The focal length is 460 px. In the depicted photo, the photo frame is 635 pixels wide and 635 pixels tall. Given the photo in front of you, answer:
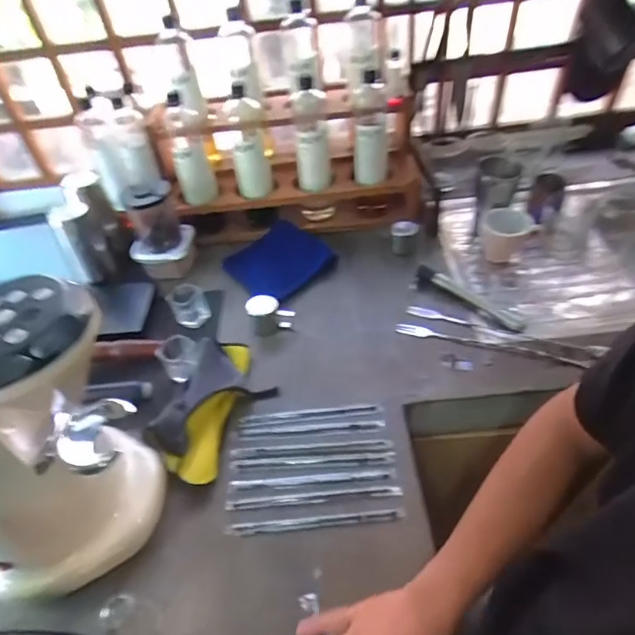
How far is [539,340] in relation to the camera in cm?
71.2

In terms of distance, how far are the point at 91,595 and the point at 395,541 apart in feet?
1.14

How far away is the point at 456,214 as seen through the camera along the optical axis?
1012 millimetres

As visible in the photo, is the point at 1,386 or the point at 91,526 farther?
the point at 91,526

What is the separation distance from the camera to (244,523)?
0.55m

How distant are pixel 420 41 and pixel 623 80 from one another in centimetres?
45.4

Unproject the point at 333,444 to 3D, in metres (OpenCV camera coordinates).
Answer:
(0.021, 0.173, 0.617)

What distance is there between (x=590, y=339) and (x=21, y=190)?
121.9cm

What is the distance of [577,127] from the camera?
107.6 cm

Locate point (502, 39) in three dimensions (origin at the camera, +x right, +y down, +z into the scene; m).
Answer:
(0.422, -0.635, 1.039)

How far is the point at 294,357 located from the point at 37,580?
0.42m

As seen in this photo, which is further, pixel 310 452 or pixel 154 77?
pixel 154 77

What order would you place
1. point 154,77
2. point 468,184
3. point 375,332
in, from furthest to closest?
point 468,184
point 154,77
point 375,332

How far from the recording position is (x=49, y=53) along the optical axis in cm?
90.0

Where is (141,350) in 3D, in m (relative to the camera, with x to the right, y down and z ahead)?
(-0.283, 0.054, 0.734)

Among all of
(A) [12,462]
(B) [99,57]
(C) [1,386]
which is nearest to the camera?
(C) [1,386]

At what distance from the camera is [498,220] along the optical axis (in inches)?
34.31

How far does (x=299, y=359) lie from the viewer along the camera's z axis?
2.376 feet

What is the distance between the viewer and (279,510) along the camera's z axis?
561 millimetres

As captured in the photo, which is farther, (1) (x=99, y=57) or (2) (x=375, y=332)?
(1) (x=99, y=57)

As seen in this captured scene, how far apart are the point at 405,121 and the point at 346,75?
0.16 metres

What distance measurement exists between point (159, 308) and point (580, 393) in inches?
28.80

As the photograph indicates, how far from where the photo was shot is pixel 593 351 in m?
0.68
